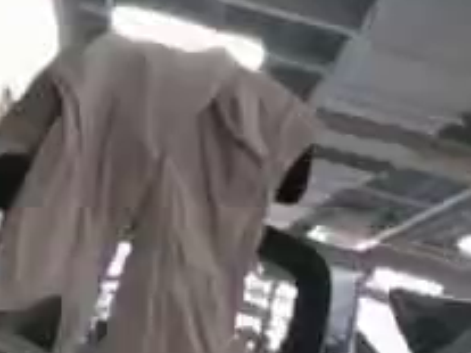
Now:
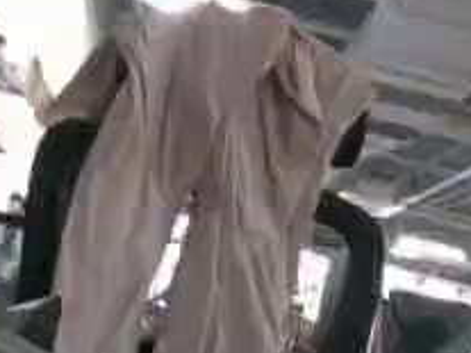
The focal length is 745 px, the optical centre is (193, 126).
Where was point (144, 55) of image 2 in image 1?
[80, 89]
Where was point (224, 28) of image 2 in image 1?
[164, 62]
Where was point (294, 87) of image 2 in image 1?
[236, 121]
